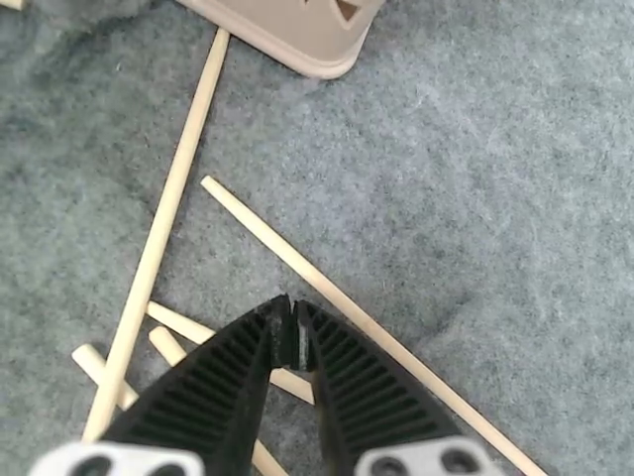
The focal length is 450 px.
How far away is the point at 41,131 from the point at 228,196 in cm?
6.0

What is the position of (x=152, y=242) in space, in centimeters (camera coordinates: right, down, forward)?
(-5.5, 0.1, 14.0)

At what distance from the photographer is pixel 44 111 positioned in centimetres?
14.0

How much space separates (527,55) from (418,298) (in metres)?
0.139

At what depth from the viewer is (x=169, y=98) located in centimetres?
15.7

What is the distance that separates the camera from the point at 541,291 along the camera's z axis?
0.645 feet

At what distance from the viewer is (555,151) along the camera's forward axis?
21.6 centimetres

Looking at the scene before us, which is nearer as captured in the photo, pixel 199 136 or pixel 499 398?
pixel 199 136

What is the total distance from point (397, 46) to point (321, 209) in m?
0.085

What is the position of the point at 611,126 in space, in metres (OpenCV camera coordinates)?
(0.148, -0.058, 0.233)

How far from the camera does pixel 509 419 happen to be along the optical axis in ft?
0.585

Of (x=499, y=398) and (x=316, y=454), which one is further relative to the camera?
(x=499, y=398)

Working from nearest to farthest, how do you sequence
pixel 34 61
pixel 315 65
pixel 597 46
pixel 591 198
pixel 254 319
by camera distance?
pixel 254 319 → pixel 34 61 → pixel 315 65 → pixel 591 198 → pixel 597 46

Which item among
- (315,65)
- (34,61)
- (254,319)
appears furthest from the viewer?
(315,65)

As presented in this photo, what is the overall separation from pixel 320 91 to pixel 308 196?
0.145 feet

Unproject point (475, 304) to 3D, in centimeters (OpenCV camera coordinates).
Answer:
(6.1, 2.7, 18.4)

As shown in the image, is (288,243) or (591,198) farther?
(591,198)

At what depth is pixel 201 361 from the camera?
0.098 meters

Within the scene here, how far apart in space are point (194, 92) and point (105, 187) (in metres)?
0.046

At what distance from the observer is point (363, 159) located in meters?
0.180

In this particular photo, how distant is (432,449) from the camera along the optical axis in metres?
0.073

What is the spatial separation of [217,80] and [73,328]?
0.096 metres

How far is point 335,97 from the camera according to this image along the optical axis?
0.180m
